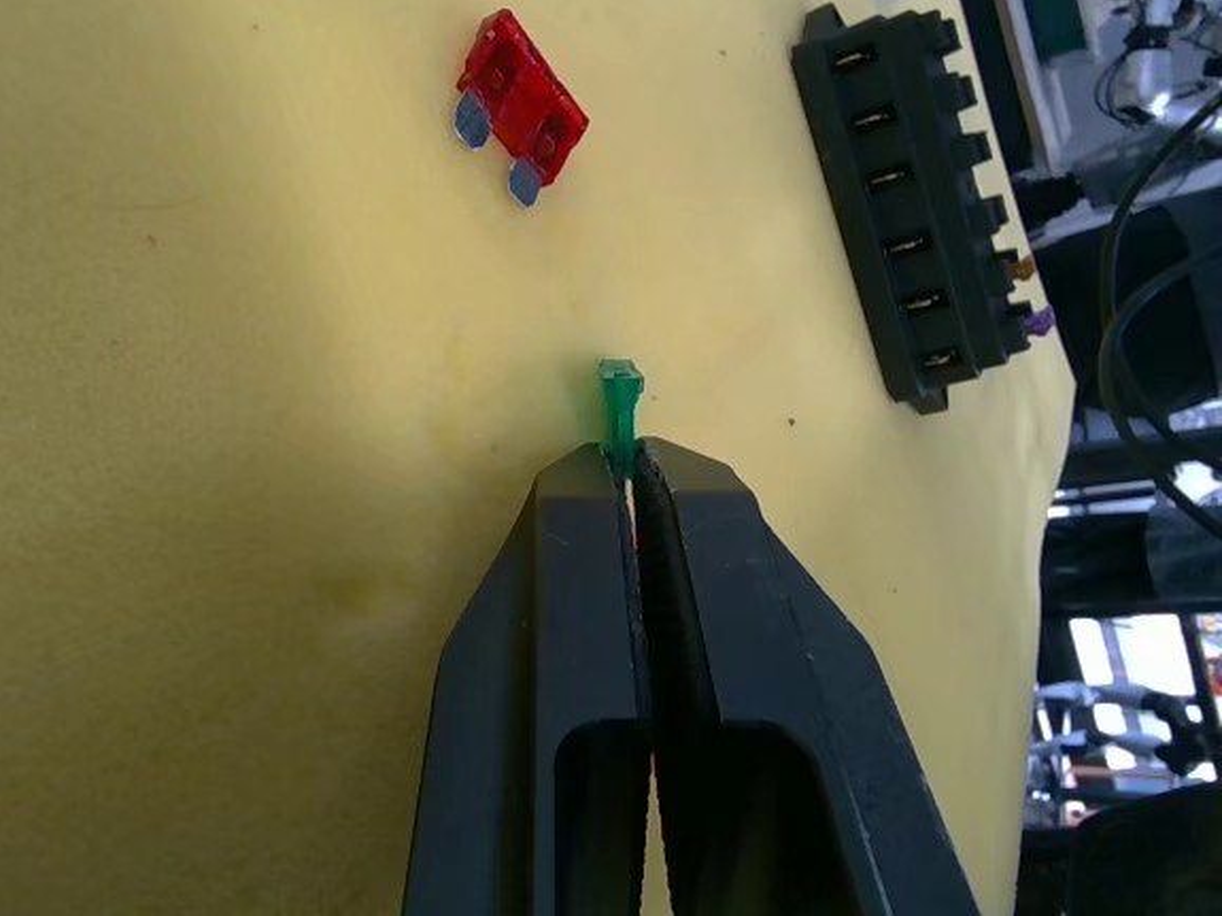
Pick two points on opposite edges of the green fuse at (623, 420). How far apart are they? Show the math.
Actual span ≈ 1.5 cm
Edge pixels: (619, 361), (628, 475)
Apparent span = √((628 - 619)² + (475 - 361)²) = 114 px
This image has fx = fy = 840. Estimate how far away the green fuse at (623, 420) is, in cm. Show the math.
Distance from the camera = focal length · actual span / apparent span = 840 · 1.5 / 114 = 11.1 cm
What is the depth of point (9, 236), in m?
0.061
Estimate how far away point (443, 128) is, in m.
0.098
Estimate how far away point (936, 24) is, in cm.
20.2
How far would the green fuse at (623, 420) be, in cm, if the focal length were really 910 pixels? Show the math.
Distance from the camera = focal length · actual span / apparent span = 910 · 1.5 / 114 = 12.0 cm
